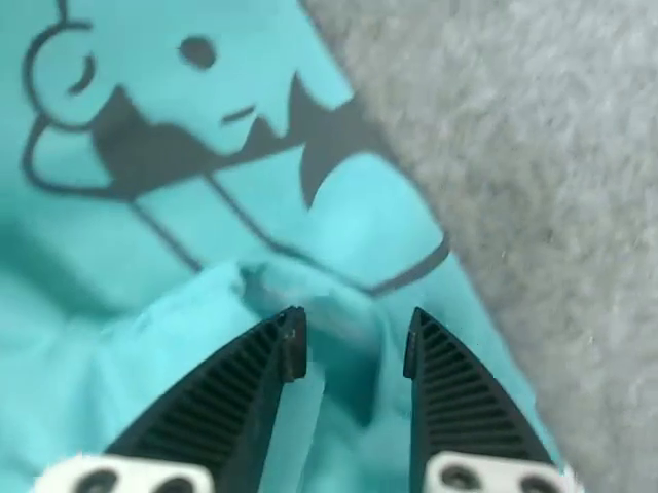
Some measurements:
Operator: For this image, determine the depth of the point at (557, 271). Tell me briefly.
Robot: The range from the camera to the point at (557, 271) is 17.0 centimetres.
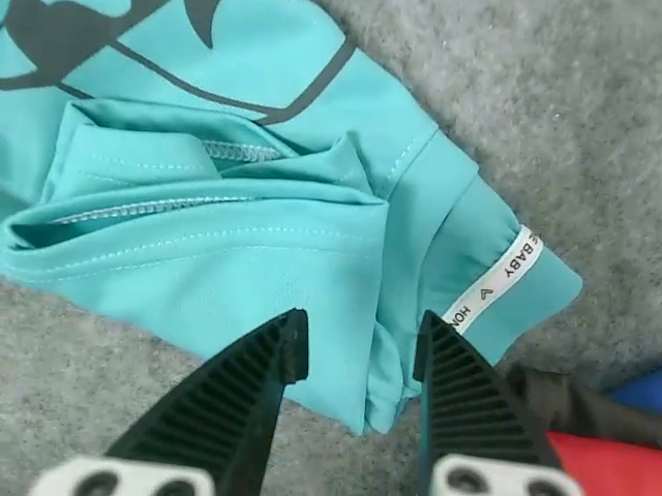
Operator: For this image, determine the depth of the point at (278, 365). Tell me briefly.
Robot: The range from the camera to the point at (278, 365) is 11.3 centimetres.
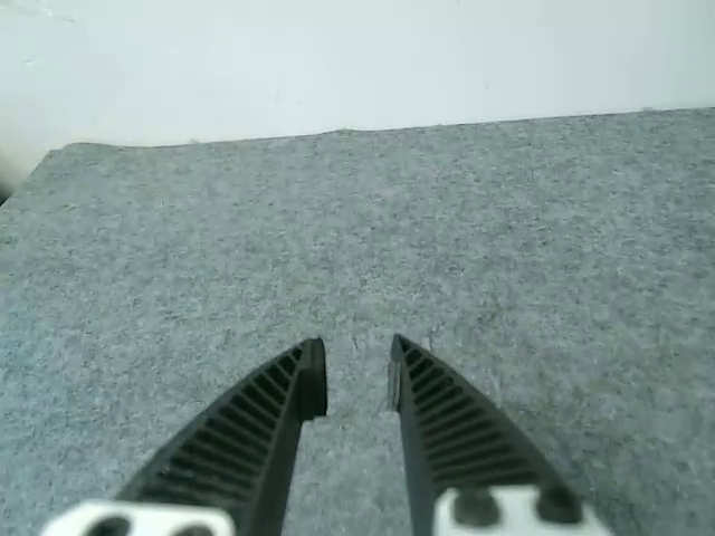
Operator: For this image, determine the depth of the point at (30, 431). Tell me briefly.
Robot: The range from the camera to the point at (30, 431) is 29.4 centimetres.
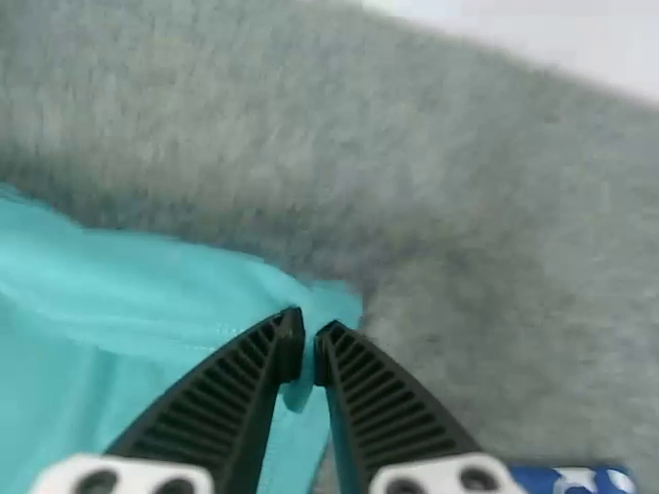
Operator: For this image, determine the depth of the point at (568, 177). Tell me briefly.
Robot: The range from the camera to the point at (568, 177) is 31.0 centimetres.
